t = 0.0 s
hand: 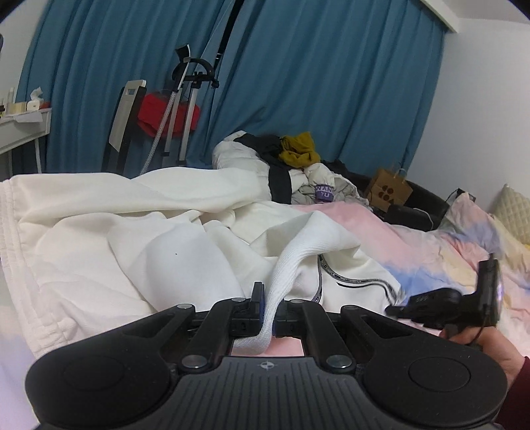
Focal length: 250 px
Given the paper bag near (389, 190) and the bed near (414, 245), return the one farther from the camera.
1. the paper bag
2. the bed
1
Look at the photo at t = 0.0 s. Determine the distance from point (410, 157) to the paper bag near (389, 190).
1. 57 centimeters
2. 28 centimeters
1
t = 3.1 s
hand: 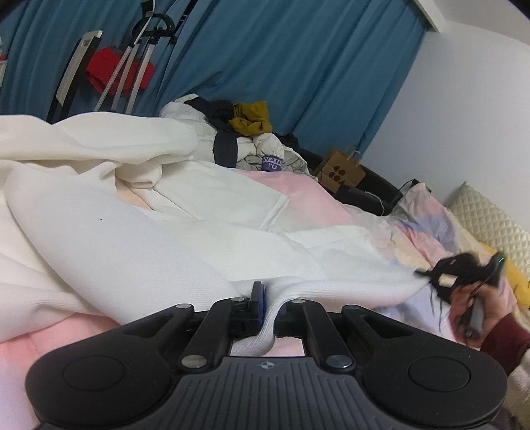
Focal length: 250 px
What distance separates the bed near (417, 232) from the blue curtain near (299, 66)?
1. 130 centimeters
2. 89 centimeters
1
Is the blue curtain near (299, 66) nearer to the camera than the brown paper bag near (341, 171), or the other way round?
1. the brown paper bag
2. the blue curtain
2
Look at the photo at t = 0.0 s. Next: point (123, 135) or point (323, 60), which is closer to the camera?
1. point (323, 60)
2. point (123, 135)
2
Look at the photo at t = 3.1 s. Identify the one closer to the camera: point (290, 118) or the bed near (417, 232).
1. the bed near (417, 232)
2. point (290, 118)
1
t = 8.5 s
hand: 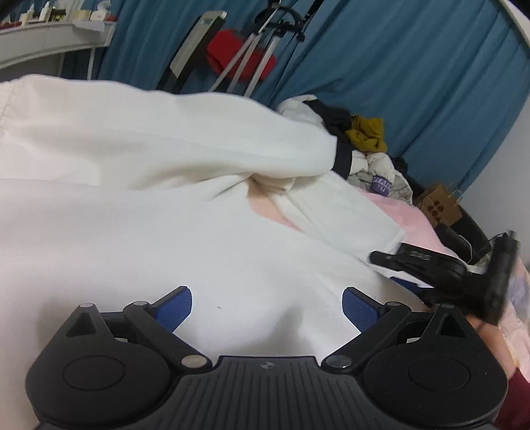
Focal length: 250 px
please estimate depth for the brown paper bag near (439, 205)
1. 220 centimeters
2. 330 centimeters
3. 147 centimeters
3
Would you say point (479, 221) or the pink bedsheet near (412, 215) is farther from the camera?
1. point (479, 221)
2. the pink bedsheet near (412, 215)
1
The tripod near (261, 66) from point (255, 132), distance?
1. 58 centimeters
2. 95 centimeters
2
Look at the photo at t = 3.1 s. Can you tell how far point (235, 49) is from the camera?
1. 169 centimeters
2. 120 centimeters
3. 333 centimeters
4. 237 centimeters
2
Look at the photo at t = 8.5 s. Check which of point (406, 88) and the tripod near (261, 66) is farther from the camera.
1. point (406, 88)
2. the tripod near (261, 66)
1
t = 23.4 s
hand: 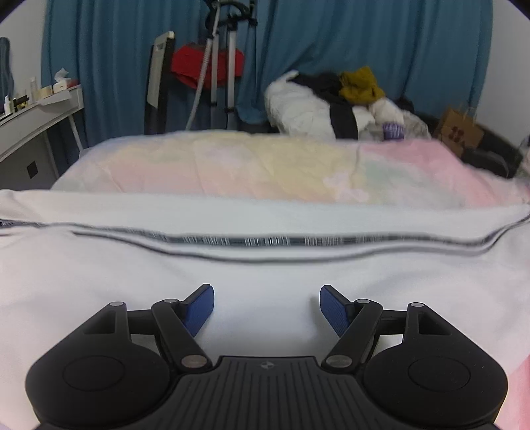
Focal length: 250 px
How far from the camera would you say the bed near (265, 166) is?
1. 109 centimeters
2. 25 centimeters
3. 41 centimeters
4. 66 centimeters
3
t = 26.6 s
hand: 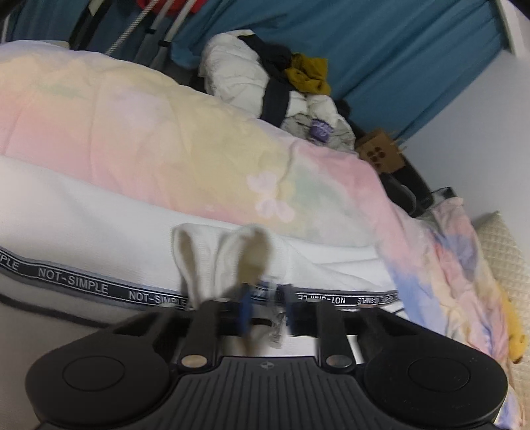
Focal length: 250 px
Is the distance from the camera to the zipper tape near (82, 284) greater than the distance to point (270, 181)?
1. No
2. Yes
1
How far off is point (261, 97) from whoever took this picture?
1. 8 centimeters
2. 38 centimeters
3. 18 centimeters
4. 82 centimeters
4
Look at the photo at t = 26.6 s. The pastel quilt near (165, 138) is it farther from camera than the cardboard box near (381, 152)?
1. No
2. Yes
1
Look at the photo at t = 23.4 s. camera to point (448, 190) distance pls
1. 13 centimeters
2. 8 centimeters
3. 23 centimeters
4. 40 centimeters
4
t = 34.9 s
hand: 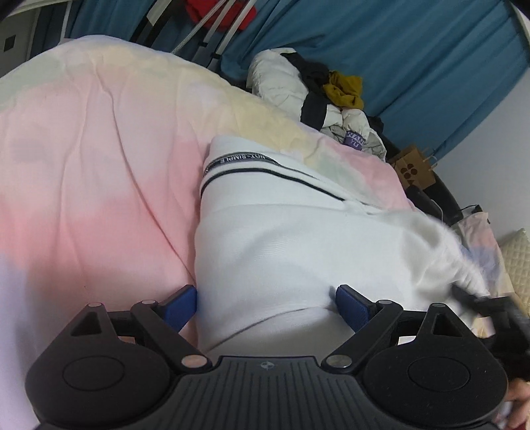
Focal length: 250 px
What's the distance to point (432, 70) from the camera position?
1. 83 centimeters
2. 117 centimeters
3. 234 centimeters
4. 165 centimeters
2
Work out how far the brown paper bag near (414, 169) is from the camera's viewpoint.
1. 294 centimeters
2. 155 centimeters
2
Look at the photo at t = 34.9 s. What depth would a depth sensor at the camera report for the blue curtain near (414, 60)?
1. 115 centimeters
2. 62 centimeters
1
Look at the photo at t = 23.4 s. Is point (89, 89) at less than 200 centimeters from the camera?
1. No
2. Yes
2
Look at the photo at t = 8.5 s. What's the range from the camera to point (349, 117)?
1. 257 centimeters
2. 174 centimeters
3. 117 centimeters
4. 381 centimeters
3
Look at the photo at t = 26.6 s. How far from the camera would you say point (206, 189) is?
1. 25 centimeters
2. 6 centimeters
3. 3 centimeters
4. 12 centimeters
1
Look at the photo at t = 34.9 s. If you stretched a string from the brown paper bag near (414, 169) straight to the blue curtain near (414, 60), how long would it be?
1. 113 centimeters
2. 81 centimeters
2
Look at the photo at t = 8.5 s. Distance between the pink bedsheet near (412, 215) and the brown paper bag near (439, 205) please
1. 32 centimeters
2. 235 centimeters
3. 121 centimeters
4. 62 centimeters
3
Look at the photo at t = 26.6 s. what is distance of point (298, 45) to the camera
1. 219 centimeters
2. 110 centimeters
2
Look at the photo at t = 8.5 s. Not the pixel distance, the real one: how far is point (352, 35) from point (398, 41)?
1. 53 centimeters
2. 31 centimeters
2
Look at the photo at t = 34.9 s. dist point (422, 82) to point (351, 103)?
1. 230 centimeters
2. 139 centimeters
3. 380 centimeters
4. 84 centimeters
4
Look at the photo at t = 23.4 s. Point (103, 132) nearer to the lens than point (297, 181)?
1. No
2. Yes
1
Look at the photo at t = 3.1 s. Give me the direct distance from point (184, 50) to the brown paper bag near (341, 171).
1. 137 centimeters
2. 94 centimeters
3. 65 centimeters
1
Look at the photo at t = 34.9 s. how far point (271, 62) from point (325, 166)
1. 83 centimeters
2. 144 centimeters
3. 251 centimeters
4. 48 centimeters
1
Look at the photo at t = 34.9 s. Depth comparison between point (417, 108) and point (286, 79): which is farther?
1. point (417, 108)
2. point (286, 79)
1
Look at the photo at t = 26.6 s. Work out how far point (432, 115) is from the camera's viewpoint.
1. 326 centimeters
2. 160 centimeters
2
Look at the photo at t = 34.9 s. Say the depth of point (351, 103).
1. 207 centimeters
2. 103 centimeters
2
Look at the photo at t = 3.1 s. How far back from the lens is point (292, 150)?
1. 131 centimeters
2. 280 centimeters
1
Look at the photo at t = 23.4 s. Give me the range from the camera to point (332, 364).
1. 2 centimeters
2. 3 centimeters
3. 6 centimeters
3
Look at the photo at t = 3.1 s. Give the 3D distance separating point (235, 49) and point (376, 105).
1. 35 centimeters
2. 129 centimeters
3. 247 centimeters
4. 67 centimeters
2
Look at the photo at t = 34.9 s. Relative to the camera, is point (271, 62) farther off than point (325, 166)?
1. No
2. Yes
2
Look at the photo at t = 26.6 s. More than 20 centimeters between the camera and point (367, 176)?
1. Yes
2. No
1
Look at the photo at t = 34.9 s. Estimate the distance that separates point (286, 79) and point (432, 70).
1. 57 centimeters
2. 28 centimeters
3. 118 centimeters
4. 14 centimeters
3
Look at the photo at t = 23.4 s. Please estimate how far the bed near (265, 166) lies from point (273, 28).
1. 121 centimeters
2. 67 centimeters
1
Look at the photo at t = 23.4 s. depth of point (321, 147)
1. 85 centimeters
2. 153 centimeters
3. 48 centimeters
3
